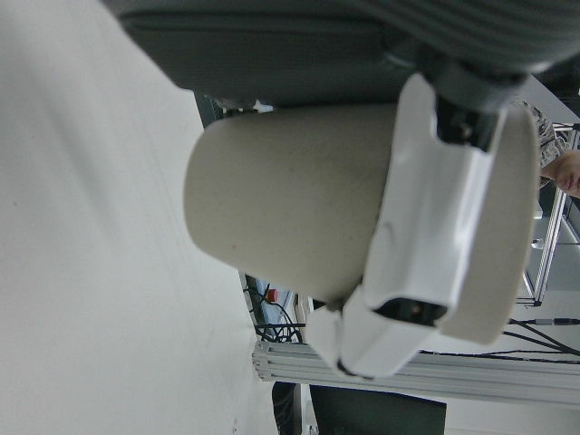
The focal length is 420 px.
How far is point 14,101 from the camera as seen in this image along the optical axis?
0.264 metres

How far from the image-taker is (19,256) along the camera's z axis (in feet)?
0.879

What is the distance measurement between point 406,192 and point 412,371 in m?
0.619

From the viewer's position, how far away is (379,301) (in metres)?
0.084

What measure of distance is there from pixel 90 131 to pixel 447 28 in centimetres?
32.7

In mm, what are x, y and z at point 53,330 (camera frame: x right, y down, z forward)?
(-167, 81, 294)

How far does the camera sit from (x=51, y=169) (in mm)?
293

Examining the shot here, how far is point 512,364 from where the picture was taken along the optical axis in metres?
0.594

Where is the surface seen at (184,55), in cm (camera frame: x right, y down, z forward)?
(-2.2, -3.2, 8.5)

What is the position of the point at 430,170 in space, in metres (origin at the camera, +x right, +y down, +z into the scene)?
(0.025, -0.008, 0.075)

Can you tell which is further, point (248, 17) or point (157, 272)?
point (157, 272)

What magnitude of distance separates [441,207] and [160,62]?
6.4 cm

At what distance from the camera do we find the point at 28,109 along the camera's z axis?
0.275 metres

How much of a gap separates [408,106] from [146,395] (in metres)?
0.408

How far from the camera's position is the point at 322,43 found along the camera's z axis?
7.6 cm

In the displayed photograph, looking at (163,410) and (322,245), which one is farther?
(163,410)

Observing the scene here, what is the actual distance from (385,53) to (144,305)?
14.88 inches

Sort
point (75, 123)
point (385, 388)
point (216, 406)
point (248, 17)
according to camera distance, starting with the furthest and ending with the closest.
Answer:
point (385, 388) → point (216, 406) → point (75, 123) → point (248, 17)

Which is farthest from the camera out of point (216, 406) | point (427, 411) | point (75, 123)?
point (427, 411)

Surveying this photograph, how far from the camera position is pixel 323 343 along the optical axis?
0.376ft

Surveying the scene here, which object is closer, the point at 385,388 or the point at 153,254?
the point at 153,254

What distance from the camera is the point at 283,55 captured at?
0.266 feet

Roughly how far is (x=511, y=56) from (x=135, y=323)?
0.389 metres
